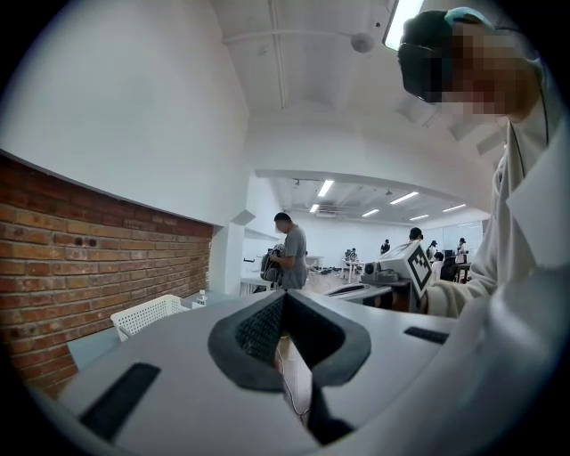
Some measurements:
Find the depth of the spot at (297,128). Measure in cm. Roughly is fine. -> Approximately 161 cm
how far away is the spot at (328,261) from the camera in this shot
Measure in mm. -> Approximately 4995 mm
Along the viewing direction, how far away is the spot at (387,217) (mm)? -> Approximately 4919 mm
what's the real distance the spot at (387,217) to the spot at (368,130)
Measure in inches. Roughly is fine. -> Approximately 187 in
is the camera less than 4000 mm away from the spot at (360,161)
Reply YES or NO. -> YES
